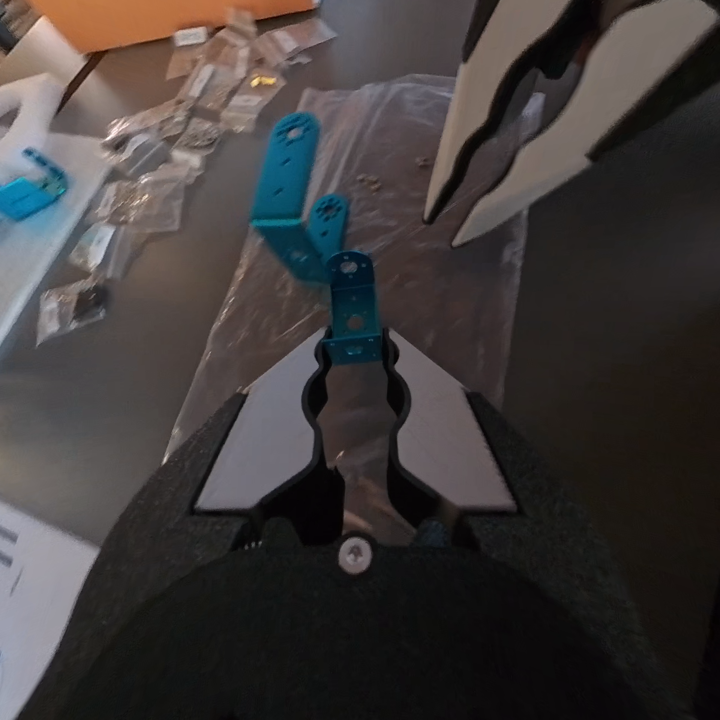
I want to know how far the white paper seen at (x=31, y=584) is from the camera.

From the viewpoint of this photo, the white paper seen at (x=31, y=584) is 17.1 centimeters away.

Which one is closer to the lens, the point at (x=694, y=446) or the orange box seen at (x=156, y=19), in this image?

Of the point at (x=694, y=446) and the orange box seen at (x=156, y=19), the lower depth value goes to the point at (x=694, y=446).

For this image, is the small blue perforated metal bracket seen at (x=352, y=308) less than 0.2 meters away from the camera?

Yep

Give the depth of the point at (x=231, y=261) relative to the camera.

From the viewpoint of this photo, the point at (x=231, y=261) is 20.8 centimeters away.

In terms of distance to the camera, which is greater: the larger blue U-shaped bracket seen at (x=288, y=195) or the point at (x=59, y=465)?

Between the point at (x=59, y=465) and the larger blue U-shaped bracket seen at (x=288, y=195), the one that lies farther from the camera is the point at (x=59, y=465).

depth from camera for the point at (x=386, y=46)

The point at (x=386, y=46) has a depth from the camera of 23.6 centimeters.

